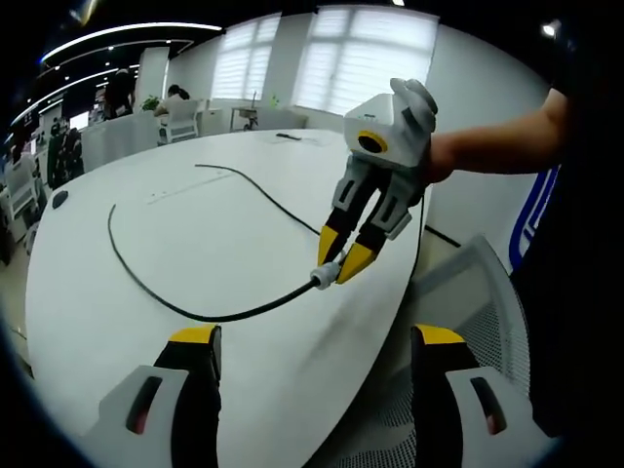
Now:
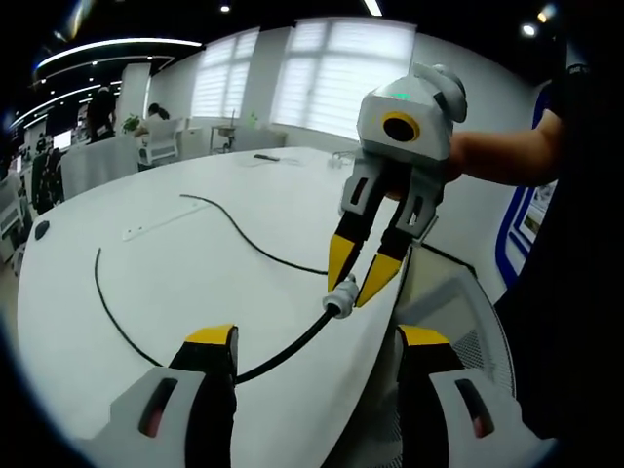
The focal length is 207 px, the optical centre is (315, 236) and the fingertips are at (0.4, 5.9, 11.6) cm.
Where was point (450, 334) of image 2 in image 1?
[467, 307]
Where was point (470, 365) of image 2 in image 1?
[487, 340]
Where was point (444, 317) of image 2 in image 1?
[461, 285]
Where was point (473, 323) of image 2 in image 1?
[491, 292]
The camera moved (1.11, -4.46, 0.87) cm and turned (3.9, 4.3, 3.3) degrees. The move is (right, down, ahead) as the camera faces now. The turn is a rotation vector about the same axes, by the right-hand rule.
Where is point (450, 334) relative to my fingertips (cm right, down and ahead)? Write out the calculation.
Same point in image 1: (467, 307)
Lens distortion: too large to triangulate
Depth ≈ 23.4 cm
Right of the camera ≈ 20.2 cm
Down from the camera ≈ 14.8 cm
From the fingertips = (right, down, depth) - fingertips = (20.2, 14.8, 23.4) - (0.4, 5.9, 11.6) = (19.8, 8.9, 11.8) cm
Is that point where the fingertips would close? no
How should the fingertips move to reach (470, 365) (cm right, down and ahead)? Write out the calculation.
Same point in image 1: (487, 340)
Lens distortion: too large to triangulate
Depth ≈ 16.5 cm
Right of the camera ≈ 19.4 cm
Down from the camera ≈ 16.2 cm
From the fingertips = (right, down, depth) - fingertips = (19.4, 16.2, 16.5) - (0.4, 5.9, 11.6) = (19.0, 10.3, 4.9) cm
Is that point where the fingertips would close? no
